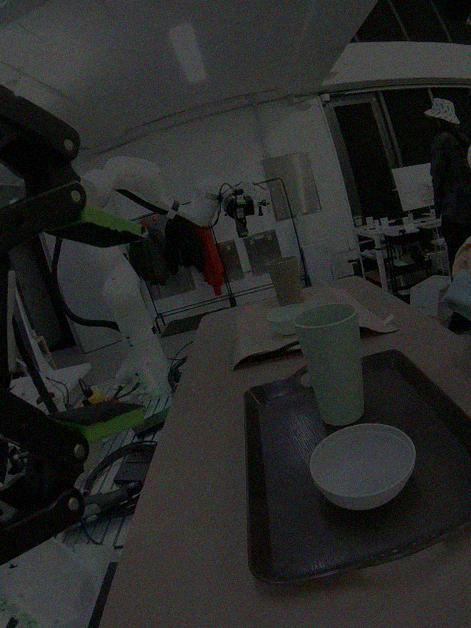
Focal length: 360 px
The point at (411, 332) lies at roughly 0.7 metres from the camera.
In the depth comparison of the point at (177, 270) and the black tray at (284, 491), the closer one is the black tray at (284, 491).
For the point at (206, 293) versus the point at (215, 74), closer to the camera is the point at (215, 74).
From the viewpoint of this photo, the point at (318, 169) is 3.9 metres away.
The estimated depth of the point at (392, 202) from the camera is 3.7 metres.
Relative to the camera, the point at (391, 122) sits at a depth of 3.4 metres.
